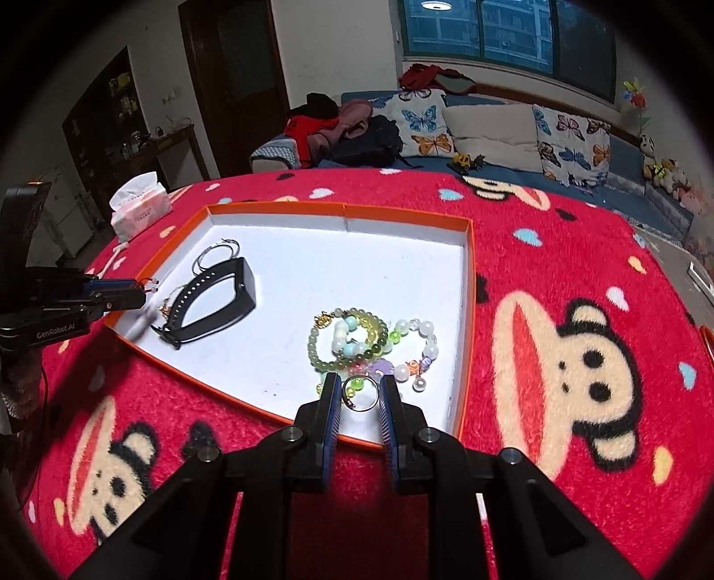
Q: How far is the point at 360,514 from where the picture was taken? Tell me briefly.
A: It's about 113 mm away.
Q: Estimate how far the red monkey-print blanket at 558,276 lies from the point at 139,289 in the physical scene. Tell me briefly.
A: Estimated: 366 mm.
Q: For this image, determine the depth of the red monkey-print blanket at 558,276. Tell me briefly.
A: About 198 mm from the camera.
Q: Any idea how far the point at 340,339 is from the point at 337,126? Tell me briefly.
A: Close to 1434 mm.
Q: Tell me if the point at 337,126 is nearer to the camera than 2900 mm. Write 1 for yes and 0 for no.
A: 1
